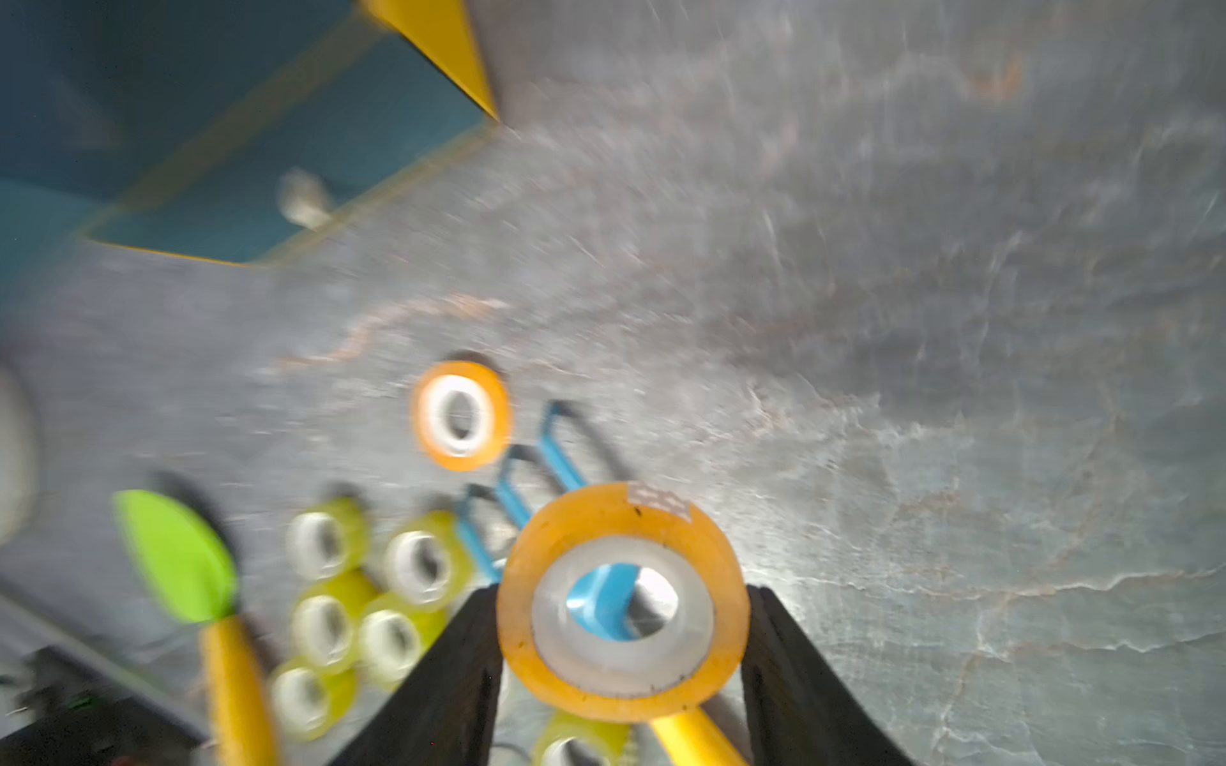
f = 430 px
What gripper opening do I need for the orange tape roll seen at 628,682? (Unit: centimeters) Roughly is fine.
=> 5
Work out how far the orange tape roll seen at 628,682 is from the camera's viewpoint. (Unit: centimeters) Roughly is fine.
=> 9
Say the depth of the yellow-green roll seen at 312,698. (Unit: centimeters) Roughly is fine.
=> 27
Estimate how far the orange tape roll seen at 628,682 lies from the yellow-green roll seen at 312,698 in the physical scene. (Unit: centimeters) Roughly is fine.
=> 29
